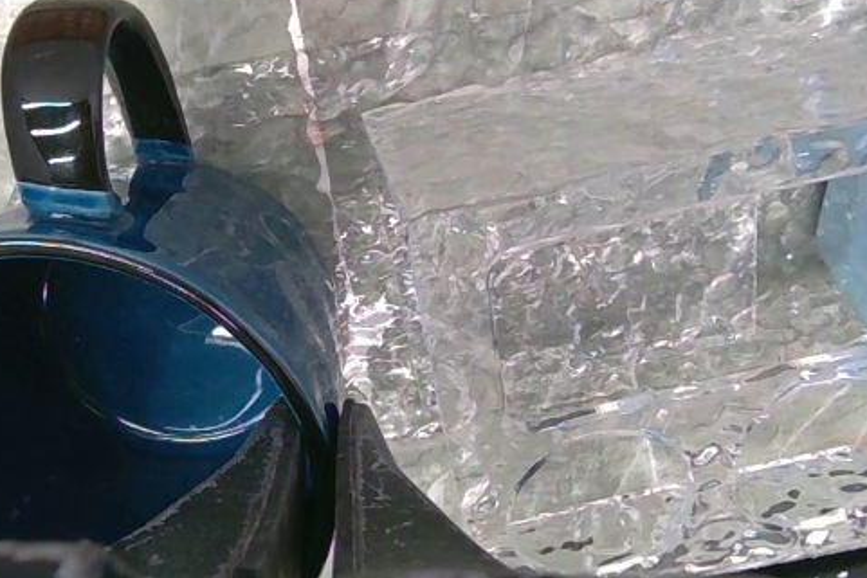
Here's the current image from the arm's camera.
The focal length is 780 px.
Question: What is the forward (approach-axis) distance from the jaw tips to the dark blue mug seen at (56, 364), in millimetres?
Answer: 24

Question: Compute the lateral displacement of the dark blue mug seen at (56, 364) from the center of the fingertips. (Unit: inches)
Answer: 2.5 to the left

